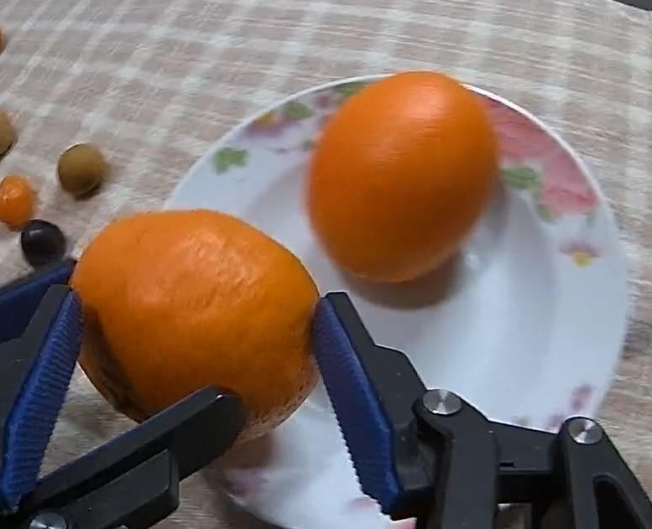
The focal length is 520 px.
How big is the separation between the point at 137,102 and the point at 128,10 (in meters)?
0.098

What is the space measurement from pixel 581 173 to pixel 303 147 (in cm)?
11.6

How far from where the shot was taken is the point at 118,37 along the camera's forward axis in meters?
0.299

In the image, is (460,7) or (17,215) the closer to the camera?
(17,215)

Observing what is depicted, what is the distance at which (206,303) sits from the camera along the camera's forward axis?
11.3cm

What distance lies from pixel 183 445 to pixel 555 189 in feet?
0.518

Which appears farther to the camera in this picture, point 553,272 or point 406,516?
point 553,272

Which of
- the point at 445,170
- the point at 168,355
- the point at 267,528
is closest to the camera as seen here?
the point at 168,355

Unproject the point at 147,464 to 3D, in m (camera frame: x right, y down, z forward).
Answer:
(-0.032, 0.040, 0.091)

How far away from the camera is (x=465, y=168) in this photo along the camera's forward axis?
0.150 m

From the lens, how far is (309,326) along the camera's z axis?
127mm

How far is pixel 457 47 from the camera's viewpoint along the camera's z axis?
0.833 feet

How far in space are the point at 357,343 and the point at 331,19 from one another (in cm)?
23.3

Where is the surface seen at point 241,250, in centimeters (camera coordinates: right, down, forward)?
(-2.0, -0.3, 12.1)

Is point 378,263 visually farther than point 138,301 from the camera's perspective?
Yes

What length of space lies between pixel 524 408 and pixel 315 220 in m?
0.097

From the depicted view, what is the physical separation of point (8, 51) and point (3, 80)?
0.129 ft

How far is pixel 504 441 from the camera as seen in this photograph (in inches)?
3.25

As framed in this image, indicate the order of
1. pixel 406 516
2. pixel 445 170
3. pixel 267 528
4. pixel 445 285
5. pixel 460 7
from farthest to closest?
pixel 460 7
pixel 445 285
pixel 267 528
pixel 445 170
pixel 406 516

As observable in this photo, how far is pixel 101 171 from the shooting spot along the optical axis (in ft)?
0.795

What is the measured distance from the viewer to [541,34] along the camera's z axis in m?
0.249

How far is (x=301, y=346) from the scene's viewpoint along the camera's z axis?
12.5cm

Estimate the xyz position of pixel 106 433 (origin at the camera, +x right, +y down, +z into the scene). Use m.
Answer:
(-0.085, 0.073, 0.192)
